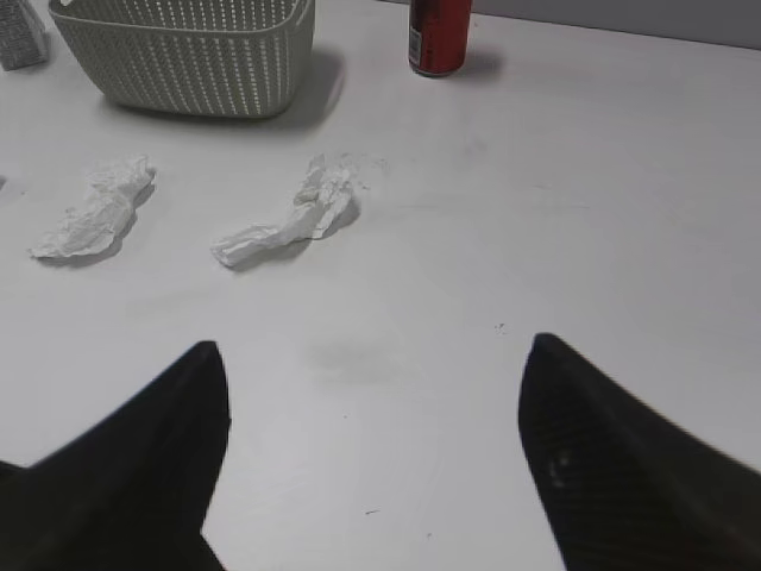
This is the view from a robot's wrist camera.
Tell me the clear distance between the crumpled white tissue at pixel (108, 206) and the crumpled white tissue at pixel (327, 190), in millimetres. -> 73
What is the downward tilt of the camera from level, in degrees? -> 53
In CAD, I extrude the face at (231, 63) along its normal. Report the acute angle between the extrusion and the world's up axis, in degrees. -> 85
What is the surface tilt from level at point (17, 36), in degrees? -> 85
